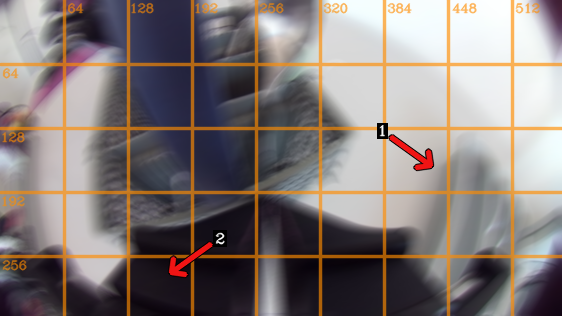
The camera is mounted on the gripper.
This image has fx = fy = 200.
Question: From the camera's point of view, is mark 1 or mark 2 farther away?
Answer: Mark 1.

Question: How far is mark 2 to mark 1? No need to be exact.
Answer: 13 in.

